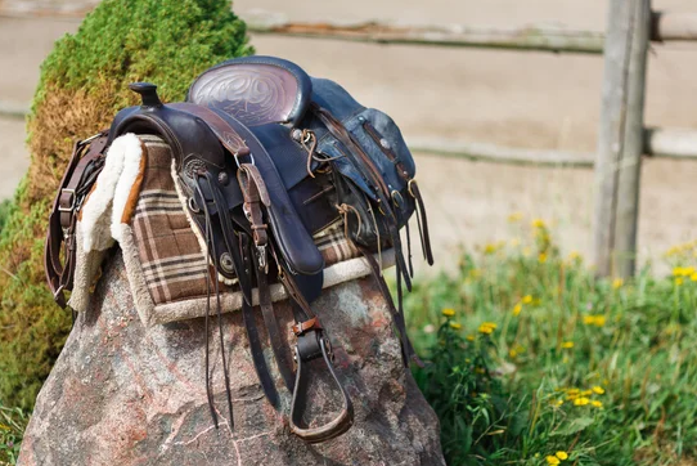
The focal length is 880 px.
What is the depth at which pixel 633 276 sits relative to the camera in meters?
4.37

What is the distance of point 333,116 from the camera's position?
2.36 meters

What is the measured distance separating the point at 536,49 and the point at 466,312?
150cm

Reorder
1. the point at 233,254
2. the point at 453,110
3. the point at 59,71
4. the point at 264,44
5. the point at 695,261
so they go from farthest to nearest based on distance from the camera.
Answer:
the point at 264,44, the point at 453,110, the point at 695,261, the point at 59,71, the point at 233,254

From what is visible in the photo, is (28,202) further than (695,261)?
No

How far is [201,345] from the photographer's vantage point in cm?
207

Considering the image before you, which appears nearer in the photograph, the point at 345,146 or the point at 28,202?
the point at 345,146

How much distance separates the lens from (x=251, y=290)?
2070mm

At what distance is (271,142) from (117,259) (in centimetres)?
47

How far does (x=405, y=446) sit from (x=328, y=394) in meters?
0.27

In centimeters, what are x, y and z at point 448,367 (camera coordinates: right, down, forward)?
(34, 46, 299)

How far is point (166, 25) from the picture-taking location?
9.07ft

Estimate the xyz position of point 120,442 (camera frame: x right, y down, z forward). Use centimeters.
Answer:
(-53, 49, 206)

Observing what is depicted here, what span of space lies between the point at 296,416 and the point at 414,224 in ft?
12.8

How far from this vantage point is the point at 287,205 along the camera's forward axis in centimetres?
208

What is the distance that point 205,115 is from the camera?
7.03 ft

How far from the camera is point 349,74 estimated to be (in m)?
11.6

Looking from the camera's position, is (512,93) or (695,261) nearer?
(695,261)

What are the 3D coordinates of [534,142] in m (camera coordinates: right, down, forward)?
(1.78, -0.87, 8.38)

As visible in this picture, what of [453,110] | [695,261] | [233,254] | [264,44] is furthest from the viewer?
[264,44]

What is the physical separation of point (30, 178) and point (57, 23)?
14375 millimetres

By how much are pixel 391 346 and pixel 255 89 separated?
772mm

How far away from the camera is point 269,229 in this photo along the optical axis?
6.75 feet
